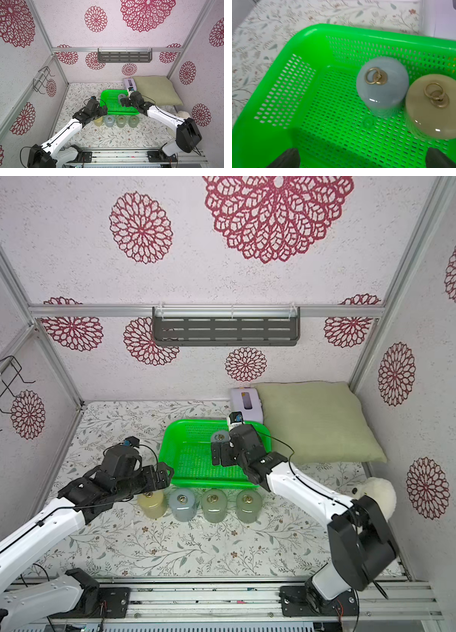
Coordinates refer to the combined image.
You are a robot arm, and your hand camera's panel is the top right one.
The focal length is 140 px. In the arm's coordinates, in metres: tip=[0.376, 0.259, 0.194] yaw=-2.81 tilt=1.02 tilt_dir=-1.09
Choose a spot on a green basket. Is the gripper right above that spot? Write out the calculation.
Green basket: at (237, 141)
Going straight down, the gripper lands at: (385, 163)
Error right in the image ≈ -0.214 m
Error up in the image ≈ 0.025 m
Image right, in the arm's axes = (cos(yaw), sin(yaw)) = (cos(-2.81), sin(-2.81)) = (-0.946, -0.326)
Image up, in the arm's axes = (-sin(yaw), cos(yaw)) = (0.326, -0.946)
Move = error right * image right + error up * image up = -0.214 * (-0.946, -0.326) + 0.025 * (0.326, -0.946) = (0.211, 0.046) m
Goal = tip + move = (0.376, 0.259) + (0.211, 0.046) = (0.587, 0.305) m
Distance to move = sqrt(0.211^2 + 0.046^2) = 0.216 m
Lined up (within 0.02 m)? 0.216 >= 0.02, so no
